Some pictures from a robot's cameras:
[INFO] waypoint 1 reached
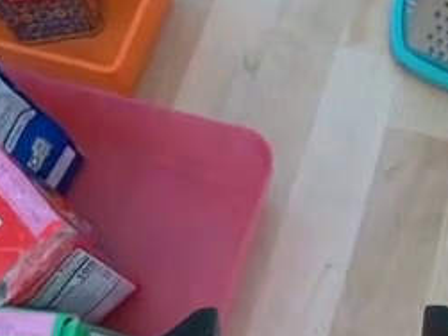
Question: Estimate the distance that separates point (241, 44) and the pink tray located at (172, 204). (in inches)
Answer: 4.9 inches

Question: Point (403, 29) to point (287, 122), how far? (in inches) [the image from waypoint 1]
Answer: 3.8 inches

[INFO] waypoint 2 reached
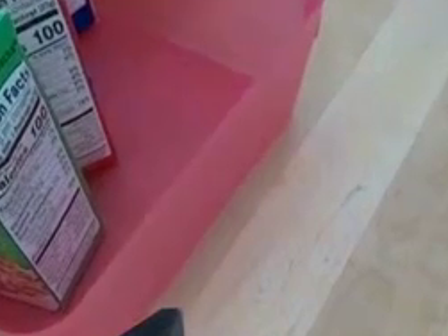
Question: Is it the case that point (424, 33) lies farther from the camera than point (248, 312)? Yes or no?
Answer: yes

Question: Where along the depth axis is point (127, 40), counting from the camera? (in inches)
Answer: 12.7 inches

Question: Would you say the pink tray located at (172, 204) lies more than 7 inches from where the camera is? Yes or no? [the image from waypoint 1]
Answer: yes

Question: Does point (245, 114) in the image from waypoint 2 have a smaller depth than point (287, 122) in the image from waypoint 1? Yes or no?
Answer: yes

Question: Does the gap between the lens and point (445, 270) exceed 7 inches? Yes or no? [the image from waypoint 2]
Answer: yes

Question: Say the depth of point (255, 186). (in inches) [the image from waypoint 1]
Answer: 13.5 inches

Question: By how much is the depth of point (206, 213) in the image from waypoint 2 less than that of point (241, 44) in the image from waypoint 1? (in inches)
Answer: 6.7 inches

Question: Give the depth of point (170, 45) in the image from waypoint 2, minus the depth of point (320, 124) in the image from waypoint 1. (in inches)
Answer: -2.2 inches

